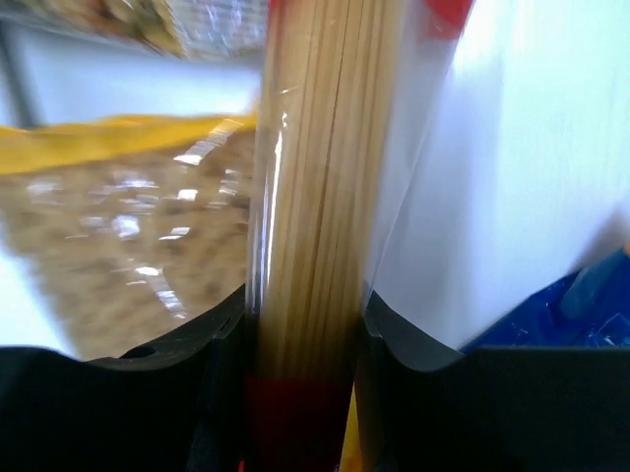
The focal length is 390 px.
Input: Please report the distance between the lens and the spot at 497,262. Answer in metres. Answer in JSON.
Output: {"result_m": 0.195}
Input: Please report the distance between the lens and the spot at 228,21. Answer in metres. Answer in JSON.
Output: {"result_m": 0.145}
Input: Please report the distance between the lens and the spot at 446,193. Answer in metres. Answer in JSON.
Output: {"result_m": 0.190}
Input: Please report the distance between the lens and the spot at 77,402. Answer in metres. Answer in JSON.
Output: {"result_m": 0.032}
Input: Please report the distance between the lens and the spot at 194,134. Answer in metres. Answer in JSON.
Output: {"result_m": 0.162}
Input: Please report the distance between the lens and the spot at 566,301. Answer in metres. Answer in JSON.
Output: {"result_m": 0.181}
